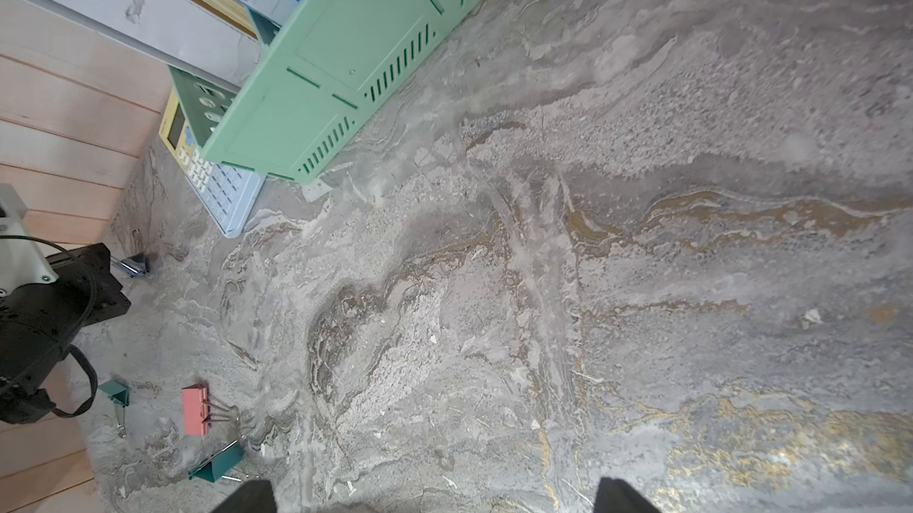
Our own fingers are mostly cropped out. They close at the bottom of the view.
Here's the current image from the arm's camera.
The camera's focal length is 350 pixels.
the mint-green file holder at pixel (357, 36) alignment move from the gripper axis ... Left: 48 millimetres, up: 123 millimetres.
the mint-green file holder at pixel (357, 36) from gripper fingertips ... 227 millimetres.
